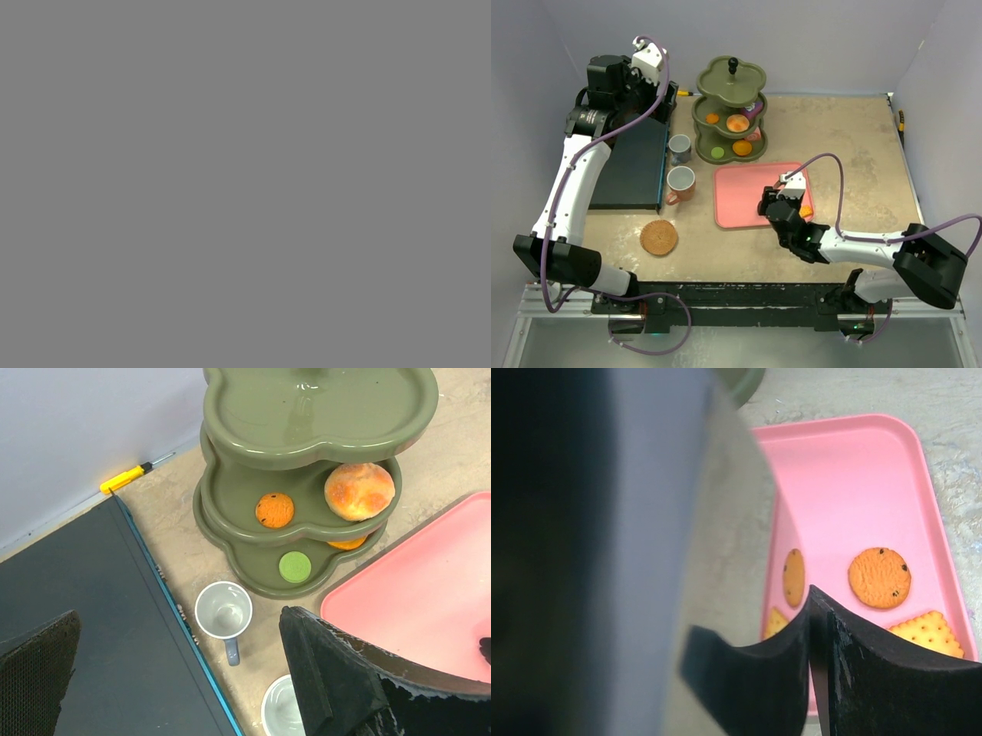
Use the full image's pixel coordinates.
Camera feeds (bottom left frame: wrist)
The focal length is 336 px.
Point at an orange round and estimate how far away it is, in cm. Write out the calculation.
Pixel: (274, 510)
Endpoints: (255, 511), (294, 511)
Apparent span = 294 - 255 = 39 px
True span ≈ 4.2 cm
Depth = focal length × true span / apparent span = 336 × 4.2 / 39 = 36.2 cm
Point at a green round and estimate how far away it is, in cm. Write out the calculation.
Pixel: (295, 567)
Endpoints: (278, 567), (311, 567)
Apparent span = 311 - 278 = 33 px
True span ≈ 4.5 cm
Depth = focal length × true span / apparent span = 336 × 4.5 / 33 = 45.8 cm
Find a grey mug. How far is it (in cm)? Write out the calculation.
Pixel: (223, 611)
Endpoints: (195, 614), (246, 628)
Apparent span = √((246 - 195)² + (628 - 614)²) = 53 px
True span ≈ 6.2 cm
Depth = focal length × true span / apparent span = 336 × 6.2 / 53 = 39.3 cm
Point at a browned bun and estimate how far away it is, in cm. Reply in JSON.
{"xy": [358, 491], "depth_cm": 32.8}
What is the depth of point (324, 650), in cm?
10.1
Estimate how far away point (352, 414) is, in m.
0.27
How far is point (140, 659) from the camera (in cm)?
44.2
